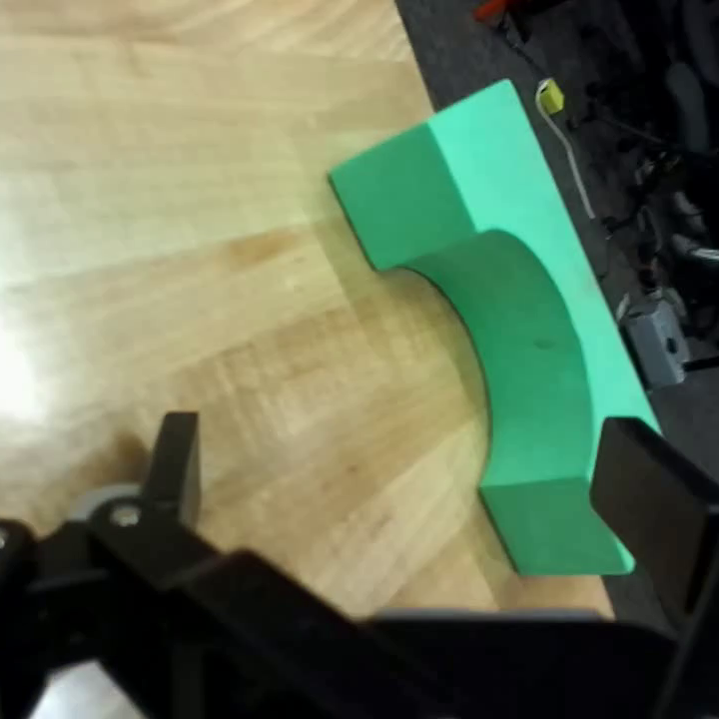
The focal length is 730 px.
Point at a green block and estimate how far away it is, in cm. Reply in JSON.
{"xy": [454, 208], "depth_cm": 20.9}
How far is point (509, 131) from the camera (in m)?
0.239
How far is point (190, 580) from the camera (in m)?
0.090
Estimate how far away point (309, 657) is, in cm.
7.9
